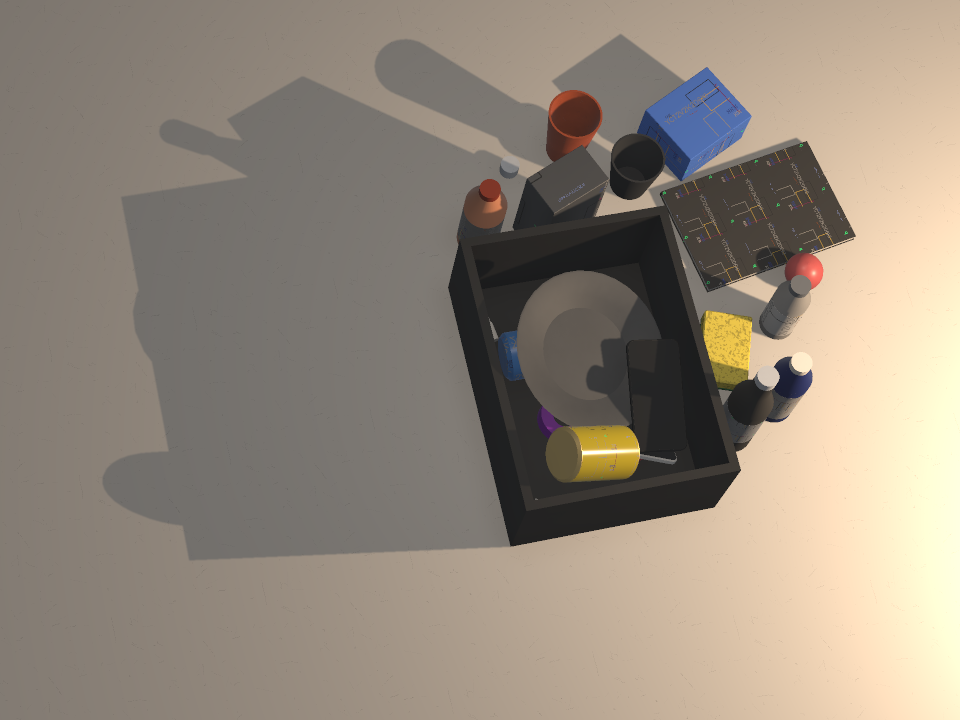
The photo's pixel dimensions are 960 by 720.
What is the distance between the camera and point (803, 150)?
126.87 inches

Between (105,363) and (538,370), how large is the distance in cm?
61.7

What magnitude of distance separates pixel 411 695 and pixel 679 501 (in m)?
0.456

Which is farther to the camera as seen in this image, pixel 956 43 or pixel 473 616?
pixel 956 43

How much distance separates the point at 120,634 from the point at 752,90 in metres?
1.267

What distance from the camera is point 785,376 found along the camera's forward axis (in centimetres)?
294.5

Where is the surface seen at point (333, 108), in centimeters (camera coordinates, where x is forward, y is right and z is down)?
(317.3, -22.0, -37.7)

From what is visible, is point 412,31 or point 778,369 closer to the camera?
point 778,369

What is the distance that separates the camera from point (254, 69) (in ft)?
10.440

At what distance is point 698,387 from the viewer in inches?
115.68

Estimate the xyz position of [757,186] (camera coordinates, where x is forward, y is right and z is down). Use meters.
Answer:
(3.191, 0.418, -0.261)

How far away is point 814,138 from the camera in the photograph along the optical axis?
3.246 m

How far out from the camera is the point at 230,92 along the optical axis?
124.56 inches

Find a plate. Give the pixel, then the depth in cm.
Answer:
(582, 346), 292.6 cm

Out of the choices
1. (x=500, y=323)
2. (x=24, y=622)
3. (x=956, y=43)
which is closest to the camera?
(x=24, y=622)

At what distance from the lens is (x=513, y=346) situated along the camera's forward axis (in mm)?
2988

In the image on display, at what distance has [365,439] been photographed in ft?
9.810

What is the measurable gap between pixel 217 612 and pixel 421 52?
0.922 metres

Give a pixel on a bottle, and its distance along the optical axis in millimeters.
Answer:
(483, 211), 2990 millimeters
